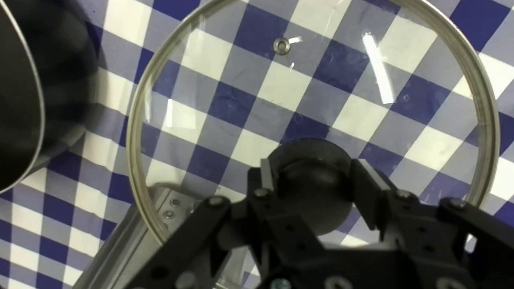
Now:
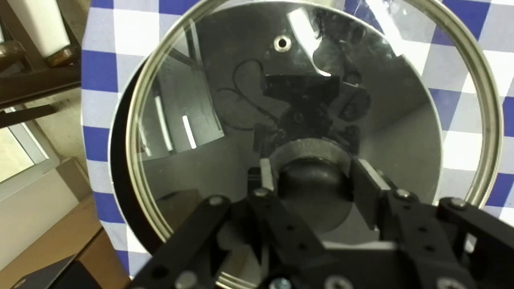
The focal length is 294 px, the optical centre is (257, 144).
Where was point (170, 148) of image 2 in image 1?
out of view
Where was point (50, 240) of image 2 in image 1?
out of view
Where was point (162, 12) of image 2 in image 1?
out of view
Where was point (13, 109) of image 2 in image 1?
out of view
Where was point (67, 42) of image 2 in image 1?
out of view
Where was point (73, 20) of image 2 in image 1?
out of view
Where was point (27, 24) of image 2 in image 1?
out of view
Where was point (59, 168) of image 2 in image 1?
out of view
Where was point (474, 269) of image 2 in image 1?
on the gripper
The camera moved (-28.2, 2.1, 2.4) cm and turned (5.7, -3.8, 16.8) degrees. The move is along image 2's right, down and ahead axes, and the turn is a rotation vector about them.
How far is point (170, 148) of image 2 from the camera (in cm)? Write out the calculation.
In image 1: out of view, so can't triangulate
Depth ≈ 20.8 cm
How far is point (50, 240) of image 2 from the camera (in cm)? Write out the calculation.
In image 1: out of view, so can't triangulate
Depth ≈ 84.3 cm
